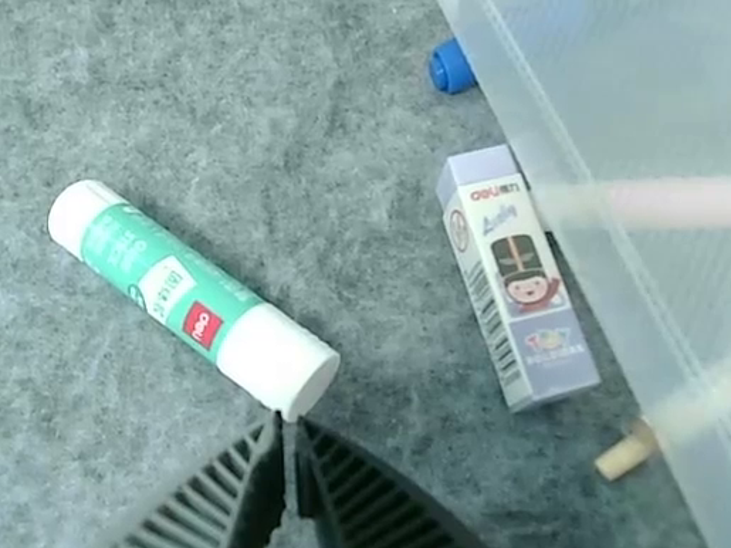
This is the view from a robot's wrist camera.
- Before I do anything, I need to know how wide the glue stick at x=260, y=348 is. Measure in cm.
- approx. 1.9 cm
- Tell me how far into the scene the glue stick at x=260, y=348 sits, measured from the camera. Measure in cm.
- approx. 15.3 cm
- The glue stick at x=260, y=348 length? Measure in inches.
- approx. 3.5 in
